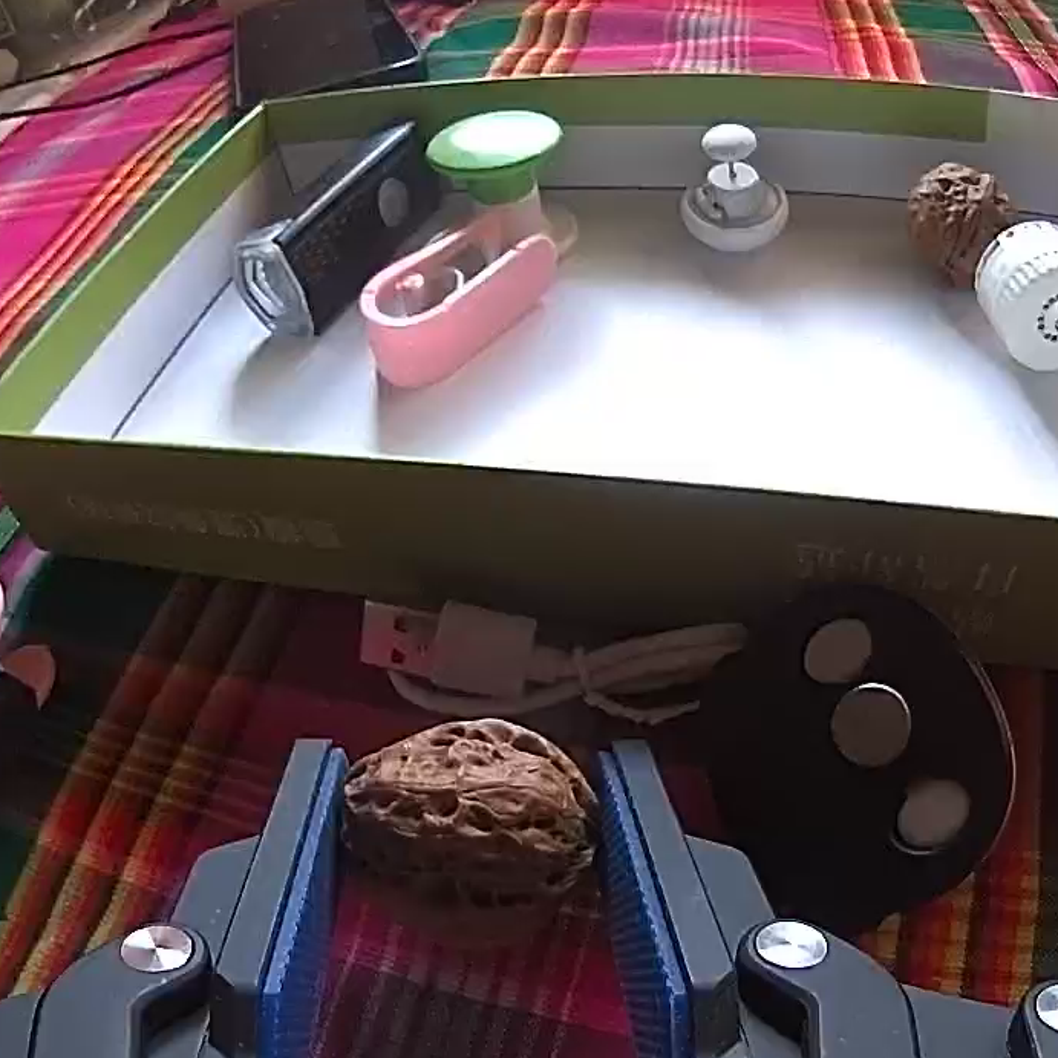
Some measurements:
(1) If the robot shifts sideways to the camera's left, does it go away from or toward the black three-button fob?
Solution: away from
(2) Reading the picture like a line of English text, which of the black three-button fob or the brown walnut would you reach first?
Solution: the brown walnut
